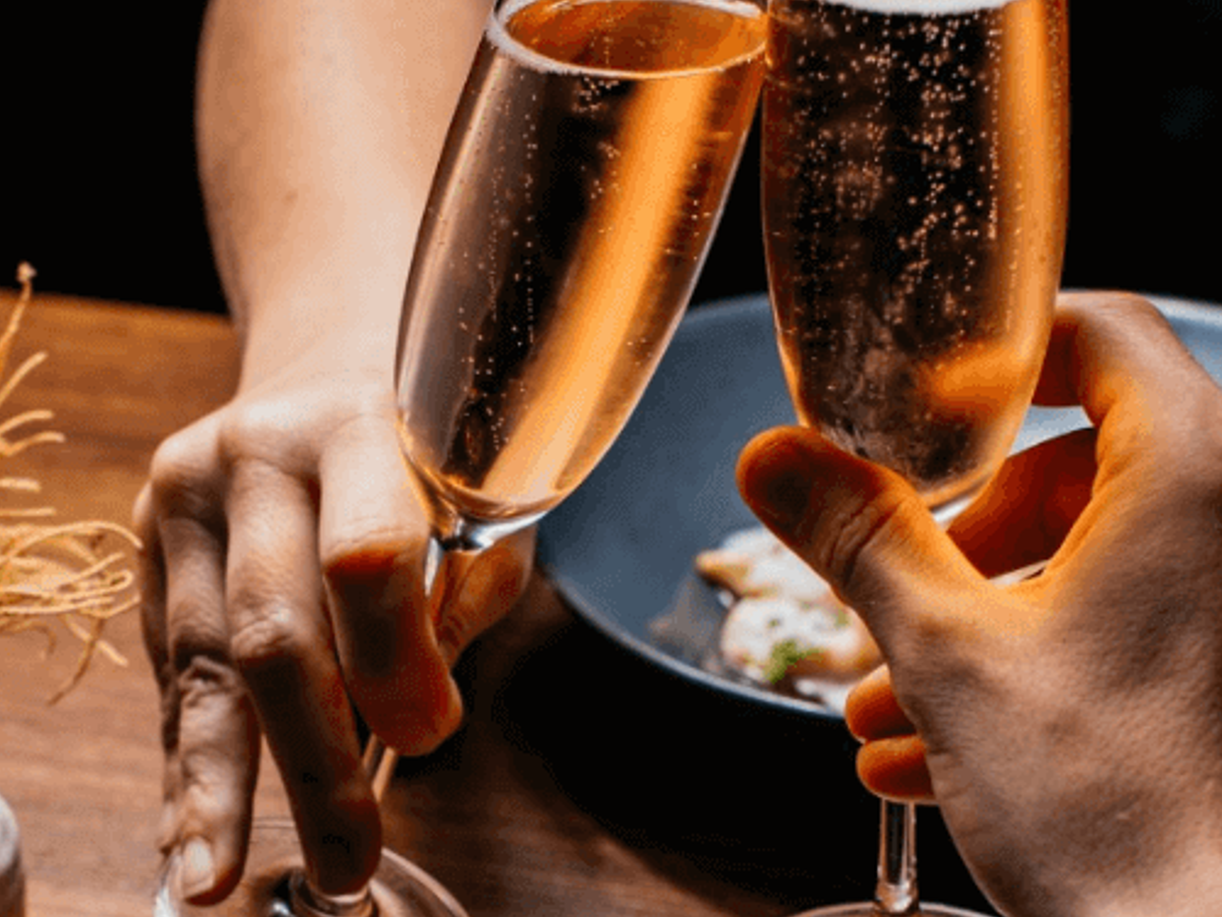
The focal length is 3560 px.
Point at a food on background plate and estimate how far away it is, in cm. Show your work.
Position in the image: (783, 619)
Opposite edges: (717, 546), (849, 690)
Span in pixels = √((849 − 717)² + (690 − 546)²) = 195 px
Physical span ≈ 4.9 cm
Depth = focal length × physical span / span in pixels = 3560 × 4.9 / 195 = 89.5 cm
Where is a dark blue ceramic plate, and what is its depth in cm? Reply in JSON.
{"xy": [744, 394], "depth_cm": 96.0}
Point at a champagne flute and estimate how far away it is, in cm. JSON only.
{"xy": [912, 311], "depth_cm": 65.5}
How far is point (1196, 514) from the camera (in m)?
0.591
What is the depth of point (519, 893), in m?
0.796
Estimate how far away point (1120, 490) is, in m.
0.598
